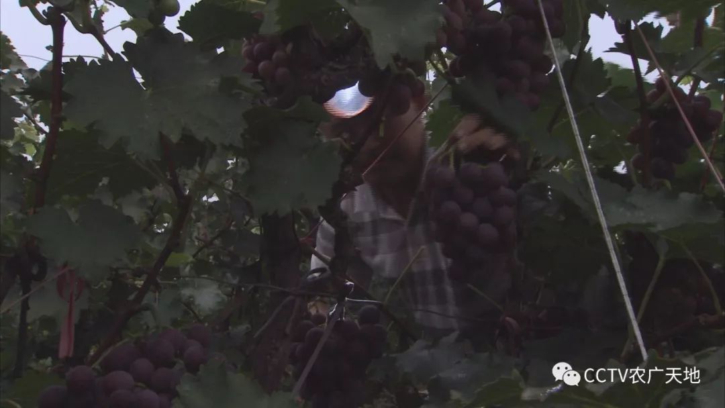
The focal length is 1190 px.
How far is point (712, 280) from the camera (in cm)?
169.7
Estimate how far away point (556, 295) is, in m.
1.832
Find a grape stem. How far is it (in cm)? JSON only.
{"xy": [642, 106], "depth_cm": 175.3}
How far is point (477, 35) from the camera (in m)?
1.615
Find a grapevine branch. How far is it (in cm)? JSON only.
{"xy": [154, 270], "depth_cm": 145.9}
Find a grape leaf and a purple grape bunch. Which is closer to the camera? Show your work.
Grape leaf: pixel (161, 97), depth ≈ 139.4 cm
Purple grape bunch: pixel (472, 214), depth ≈ 164.7 cm
Depths: 139.4 < 164.7
Answer: grape leaf
